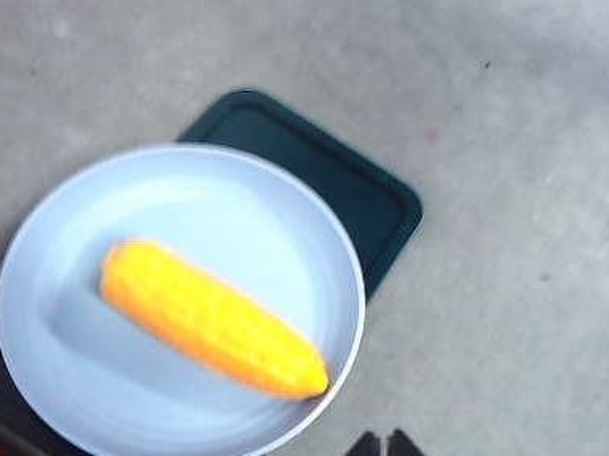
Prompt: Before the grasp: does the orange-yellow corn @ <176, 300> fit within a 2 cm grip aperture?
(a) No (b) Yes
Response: (a)

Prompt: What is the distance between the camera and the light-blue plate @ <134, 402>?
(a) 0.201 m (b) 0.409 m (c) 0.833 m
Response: (b)

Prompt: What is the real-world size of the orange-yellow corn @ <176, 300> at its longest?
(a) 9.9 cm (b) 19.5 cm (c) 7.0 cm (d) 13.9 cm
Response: (d)

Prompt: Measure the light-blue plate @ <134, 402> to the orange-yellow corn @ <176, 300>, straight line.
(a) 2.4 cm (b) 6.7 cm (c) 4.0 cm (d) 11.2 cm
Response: (b)

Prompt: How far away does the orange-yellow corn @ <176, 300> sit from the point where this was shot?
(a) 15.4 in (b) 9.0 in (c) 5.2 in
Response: (a)

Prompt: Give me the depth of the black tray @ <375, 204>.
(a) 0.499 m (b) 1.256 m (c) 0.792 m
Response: (a)

